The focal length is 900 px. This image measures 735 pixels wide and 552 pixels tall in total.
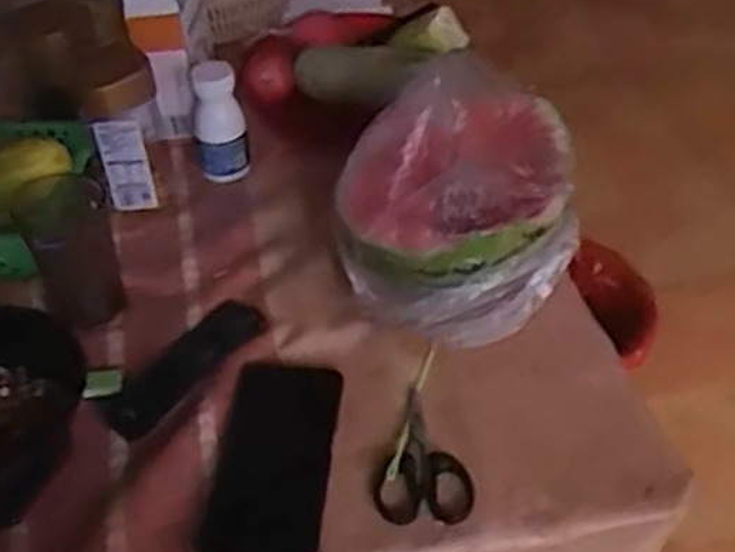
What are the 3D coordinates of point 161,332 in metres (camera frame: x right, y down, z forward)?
(-0.166, 0.045, 0.717)

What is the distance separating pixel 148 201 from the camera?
82.4 centimetres

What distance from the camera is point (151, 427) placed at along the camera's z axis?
2.039 feet

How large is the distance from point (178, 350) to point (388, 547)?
228 millimetres

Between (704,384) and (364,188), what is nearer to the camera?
(364,188)

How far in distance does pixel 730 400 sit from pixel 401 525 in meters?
0.829

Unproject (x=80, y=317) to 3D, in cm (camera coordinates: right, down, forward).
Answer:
(-23.4, 3.4, 71.8)

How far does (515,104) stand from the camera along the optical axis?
701 millimetres

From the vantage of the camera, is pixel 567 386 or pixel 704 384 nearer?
pixel 567 386

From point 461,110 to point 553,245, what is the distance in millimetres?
116

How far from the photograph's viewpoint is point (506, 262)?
0.628 m

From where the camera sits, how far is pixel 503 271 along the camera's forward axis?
63.2 cm

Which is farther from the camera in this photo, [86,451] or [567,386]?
[567,386]

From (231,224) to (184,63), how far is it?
159mm

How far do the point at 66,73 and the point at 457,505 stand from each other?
60.8 centimetres

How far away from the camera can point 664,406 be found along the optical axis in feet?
4.115

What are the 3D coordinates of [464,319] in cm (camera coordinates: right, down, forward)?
(6.9, 3.1, 65.5)

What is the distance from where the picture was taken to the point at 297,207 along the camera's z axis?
2.621ft

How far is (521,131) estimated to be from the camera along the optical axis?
691mm

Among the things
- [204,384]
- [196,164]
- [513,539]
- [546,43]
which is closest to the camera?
[513,539]

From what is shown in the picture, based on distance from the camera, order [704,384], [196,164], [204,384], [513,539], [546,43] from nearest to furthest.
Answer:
[513,539], [204,384], [196,164], [704,384], [546,43]

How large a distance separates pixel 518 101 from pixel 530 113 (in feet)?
0.067

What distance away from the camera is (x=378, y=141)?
0.669m
